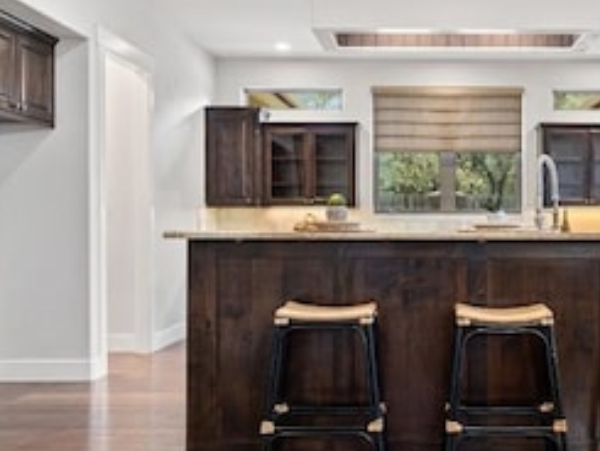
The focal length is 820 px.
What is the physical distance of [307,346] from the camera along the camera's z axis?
3.54 meters

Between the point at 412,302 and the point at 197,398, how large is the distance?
0.99 metres

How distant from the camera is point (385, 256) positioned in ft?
11.5

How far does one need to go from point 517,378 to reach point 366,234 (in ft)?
2.92

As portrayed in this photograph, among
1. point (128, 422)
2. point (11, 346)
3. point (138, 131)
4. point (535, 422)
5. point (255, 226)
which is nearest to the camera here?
point (535, 422)

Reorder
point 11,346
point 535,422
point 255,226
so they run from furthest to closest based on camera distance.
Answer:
point 255,226, point 11,346, point 535,422

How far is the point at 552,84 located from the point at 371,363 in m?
5.88

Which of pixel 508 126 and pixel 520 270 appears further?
pixel 508 126

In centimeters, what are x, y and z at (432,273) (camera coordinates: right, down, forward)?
(57, 20, 348)

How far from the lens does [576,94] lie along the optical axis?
8246 mm

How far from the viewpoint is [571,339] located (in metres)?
3.36

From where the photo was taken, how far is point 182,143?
793 centimetres

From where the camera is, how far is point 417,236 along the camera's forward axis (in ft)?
11.3

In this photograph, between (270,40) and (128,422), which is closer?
(128,422)

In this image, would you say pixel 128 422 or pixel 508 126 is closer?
pixel 128 422

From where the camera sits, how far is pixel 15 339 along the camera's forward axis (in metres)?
5.93

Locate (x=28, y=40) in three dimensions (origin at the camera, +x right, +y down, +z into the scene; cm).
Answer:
(-163, -115, 556)

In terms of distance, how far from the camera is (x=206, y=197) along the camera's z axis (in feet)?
27.7

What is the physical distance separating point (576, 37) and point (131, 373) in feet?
12.9

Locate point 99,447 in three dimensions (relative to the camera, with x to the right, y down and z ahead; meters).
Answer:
(-0.90, 1.04, 4.13)

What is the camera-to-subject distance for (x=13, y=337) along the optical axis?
593cm

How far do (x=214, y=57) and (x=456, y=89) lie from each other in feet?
8.31

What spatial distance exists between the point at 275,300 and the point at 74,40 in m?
3.04
